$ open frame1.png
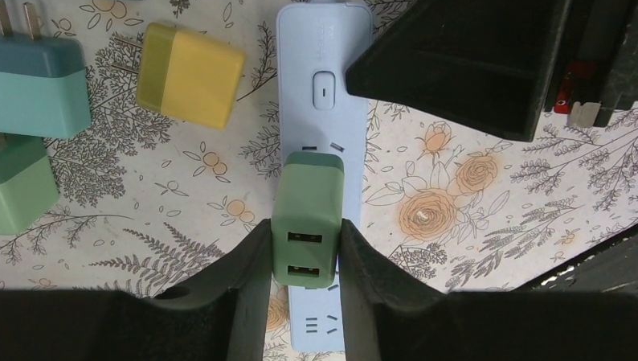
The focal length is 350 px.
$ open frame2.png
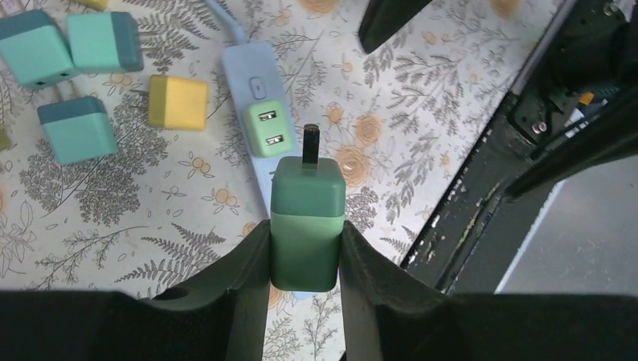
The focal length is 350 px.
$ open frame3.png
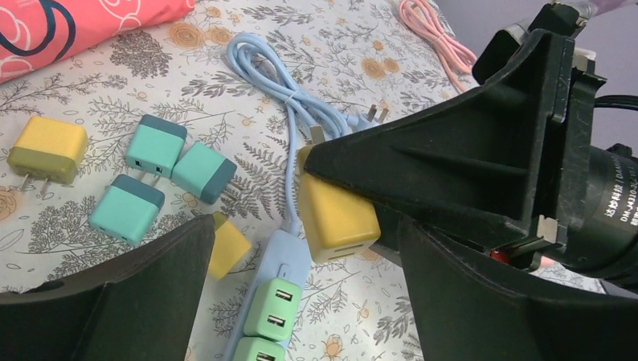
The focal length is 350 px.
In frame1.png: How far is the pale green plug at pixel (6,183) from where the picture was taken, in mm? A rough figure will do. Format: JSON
{"answer_mm": 168}
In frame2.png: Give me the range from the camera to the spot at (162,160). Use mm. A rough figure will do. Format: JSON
{"answer_mm": 299}
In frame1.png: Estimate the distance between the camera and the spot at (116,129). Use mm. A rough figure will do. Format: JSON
{"answer_mm": 196}
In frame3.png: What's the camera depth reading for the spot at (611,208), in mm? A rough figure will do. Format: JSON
{"answer_mm": 141}
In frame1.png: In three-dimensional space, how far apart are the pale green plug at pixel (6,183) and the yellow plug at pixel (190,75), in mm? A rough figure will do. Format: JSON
{"answer_mm": 109}
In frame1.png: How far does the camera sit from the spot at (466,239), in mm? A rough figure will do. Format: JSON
{"answer_mm": 249}
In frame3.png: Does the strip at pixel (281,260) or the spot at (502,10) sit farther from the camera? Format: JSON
{"answer": "spot at (502,10)"}
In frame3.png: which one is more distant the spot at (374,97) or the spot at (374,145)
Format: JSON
{"answer": "spot at (374,97)"}
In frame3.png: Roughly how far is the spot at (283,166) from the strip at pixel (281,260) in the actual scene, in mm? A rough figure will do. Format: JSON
{"answer_mm": 113}
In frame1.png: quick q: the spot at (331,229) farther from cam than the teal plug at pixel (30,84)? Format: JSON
{"answer": false}
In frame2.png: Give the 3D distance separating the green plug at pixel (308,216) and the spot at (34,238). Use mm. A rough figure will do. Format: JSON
{"answer_mm": 277}
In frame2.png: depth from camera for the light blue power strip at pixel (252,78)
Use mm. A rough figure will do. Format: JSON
{"answer_mm": 288}
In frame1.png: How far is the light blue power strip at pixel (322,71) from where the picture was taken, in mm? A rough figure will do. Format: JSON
{"answer_mm": 161}
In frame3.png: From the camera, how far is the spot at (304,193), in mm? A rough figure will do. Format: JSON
{"answer_mm": 141}
